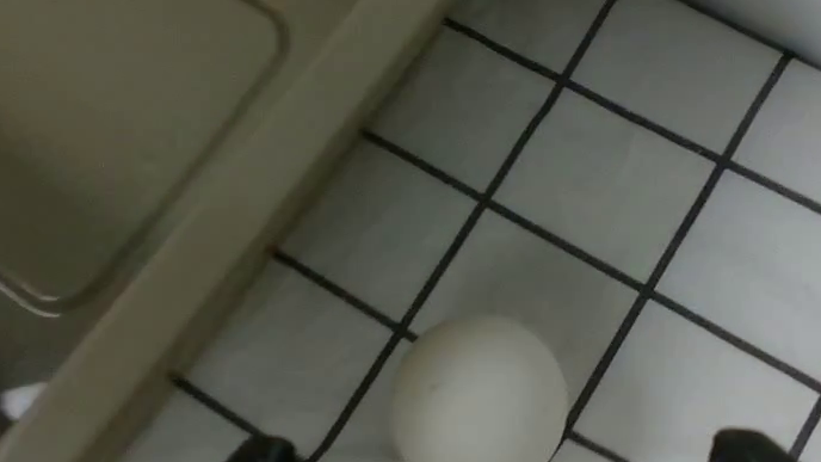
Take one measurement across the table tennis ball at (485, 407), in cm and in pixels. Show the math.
Actual size: about 4.2 cm
Opposite edges: (393, 407), (567, 407)
Size in pixels = 567 - 393 = 174 px
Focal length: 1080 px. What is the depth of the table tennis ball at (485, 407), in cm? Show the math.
Depth = focal length * actual size / size in pixels = 1080 * 4.2 / 174 = 26.1 cm
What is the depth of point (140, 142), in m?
0.301
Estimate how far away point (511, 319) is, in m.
0.280
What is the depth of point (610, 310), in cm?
28.0
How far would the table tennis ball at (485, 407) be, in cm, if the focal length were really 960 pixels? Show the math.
Depth = focal length * actual size / size in pixels = 960 * 4.2 / 174 = 23.2 cm
